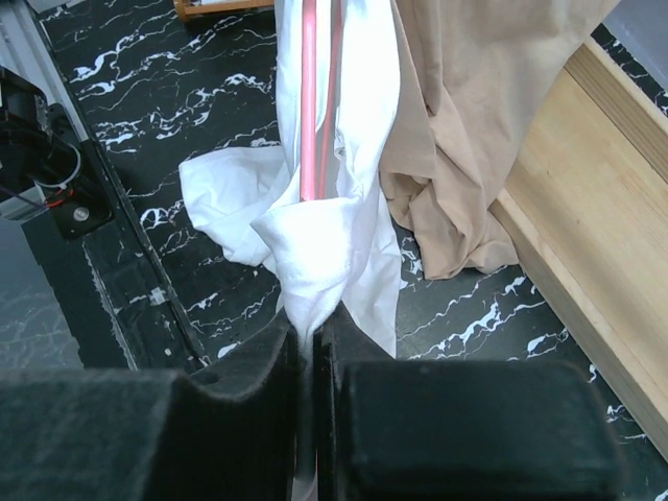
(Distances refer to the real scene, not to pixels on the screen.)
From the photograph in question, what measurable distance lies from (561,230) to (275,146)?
37.9 cm

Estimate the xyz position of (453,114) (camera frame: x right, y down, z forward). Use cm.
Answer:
(12.4, -14.6, 42.5)

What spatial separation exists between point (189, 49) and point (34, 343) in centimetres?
44.3

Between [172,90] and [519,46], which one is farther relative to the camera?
[172,90]

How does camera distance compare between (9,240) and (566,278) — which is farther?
(9,240)

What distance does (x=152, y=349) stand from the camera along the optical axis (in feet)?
1.598

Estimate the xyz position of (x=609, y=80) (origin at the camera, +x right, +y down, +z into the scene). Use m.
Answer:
(0.347, -0.220, 0.514)

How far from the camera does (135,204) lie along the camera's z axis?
0.532 meters

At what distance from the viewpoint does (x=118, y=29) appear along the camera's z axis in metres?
0.601

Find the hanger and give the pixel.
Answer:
(310, 115)

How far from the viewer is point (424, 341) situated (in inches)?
18.95

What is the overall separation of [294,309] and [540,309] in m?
0.456

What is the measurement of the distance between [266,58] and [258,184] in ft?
0.654

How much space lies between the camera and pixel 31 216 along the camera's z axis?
0.531 meters

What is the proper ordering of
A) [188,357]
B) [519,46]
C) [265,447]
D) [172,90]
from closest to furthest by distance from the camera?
[265,447] → [519,46] → [188,357] → [172,90]

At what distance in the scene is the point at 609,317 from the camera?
1.565 feet

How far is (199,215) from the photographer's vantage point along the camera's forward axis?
1.681ft

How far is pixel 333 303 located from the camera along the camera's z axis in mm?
117
